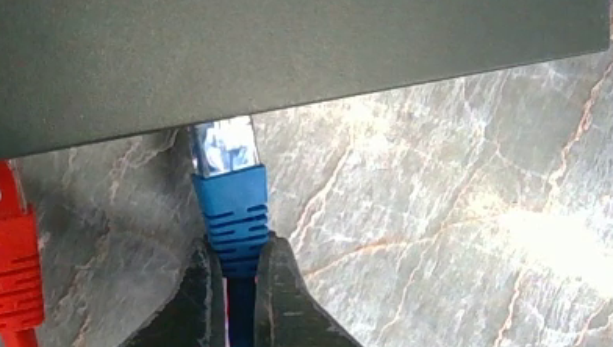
How much more distant from the viewpoint is the point at [457, 282] than the point at [119, 41]?

2.9 inches

So how far away from us is the point at [141, 108] in this picture?

4.4 inches

Camera-wise, the point at [71, 249] or the point at [189, 105], which is closer?

the point at [189, 105]

